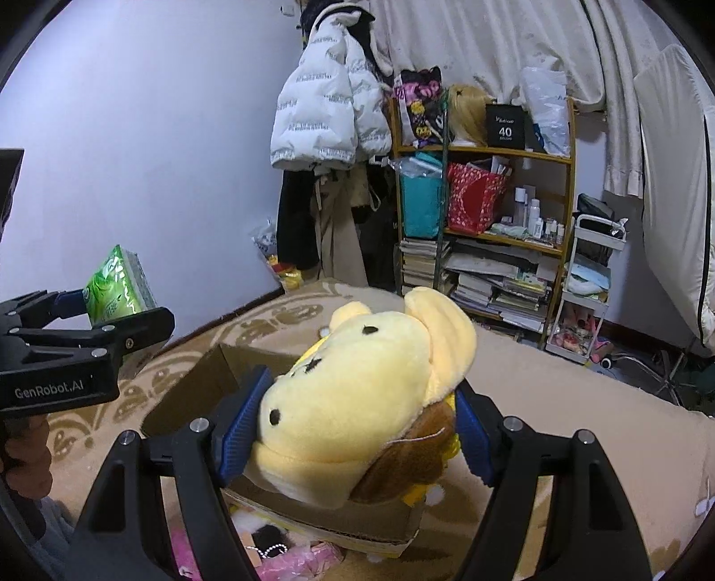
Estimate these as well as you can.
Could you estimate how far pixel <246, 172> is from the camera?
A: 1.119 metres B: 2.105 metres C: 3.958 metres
A

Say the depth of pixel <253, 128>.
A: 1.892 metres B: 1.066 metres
B

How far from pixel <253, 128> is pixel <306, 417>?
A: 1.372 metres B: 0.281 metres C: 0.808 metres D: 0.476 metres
A

